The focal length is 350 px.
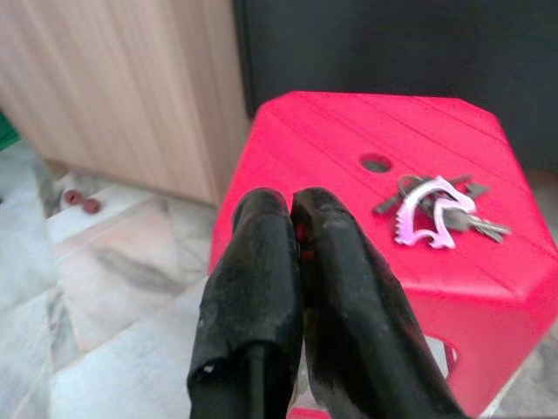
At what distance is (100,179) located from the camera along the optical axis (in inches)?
39.18

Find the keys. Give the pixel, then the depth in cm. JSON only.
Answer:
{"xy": [432, 213], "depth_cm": 24.7}

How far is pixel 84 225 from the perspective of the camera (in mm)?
883

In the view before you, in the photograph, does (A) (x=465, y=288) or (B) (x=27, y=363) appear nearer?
(A) (x=465, y=288)

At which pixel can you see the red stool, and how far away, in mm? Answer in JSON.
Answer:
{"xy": [488, 288], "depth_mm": 225}

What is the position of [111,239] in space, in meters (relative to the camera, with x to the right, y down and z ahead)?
(-0.406, 0.083, 0.850)

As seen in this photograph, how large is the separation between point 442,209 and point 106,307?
2.337 feet

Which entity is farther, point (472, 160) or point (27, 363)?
point (27, 363)

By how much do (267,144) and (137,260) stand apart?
58.4 centimetres

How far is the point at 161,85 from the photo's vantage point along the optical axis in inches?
23.10

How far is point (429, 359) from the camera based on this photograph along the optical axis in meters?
0.061

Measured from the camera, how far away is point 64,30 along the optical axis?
1.904 ft

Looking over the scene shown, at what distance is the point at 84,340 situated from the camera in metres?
0.684

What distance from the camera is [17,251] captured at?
843 millimetres

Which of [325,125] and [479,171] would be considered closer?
[479,171]

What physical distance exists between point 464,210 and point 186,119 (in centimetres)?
50.8

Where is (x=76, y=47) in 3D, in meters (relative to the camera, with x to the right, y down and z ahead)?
(-0.346, -0.272, 0.597)

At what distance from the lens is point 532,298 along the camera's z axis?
0.731 feet

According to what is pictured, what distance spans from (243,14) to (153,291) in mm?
579
